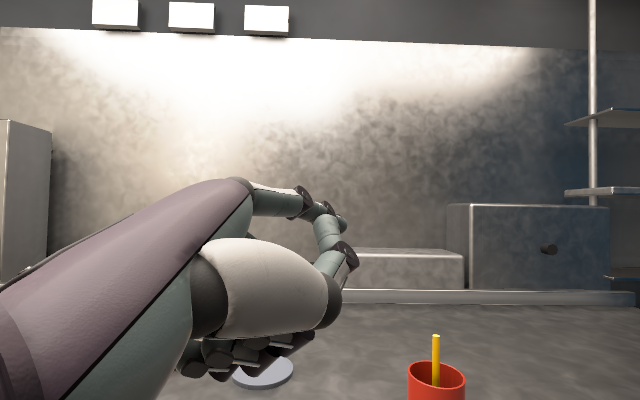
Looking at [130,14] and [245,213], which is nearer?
[245,213]

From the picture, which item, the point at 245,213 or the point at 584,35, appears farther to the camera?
the point at 584,35

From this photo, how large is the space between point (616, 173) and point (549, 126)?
1.611 feet

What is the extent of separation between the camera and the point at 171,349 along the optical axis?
2.53 inches

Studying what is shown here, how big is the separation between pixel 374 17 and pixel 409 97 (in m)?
0.518

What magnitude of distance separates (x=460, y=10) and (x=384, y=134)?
2.890 feet

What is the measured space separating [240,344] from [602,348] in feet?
3.260

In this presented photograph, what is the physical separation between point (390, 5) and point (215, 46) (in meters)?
1.058

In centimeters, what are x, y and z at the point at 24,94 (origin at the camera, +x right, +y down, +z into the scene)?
(-167.1, -59.7, 174.2)

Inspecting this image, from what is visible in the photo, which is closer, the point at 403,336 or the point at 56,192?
the point at 403,336

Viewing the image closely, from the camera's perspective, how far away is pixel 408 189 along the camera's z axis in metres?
1.796

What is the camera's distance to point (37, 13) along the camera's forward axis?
5.768 ft

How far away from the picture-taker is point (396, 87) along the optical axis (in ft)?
5.947

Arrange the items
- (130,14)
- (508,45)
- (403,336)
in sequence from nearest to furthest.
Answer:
(403,336)
(130,14)
(508,45)

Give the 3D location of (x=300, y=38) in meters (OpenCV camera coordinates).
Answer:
(-0.114, -0.946, 1.803)

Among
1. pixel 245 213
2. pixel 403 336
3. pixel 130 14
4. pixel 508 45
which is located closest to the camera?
pixel 245 213

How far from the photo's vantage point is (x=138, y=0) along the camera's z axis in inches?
70.04

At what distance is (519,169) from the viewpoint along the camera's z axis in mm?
1821

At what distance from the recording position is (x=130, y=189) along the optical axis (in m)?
1.745

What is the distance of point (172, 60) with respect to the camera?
177.5 cm

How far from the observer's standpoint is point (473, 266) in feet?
4.796

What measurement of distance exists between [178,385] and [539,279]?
1.593m

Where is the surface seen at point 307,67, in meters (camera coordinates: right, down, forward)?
(-0.073, -0.774, 1.799)
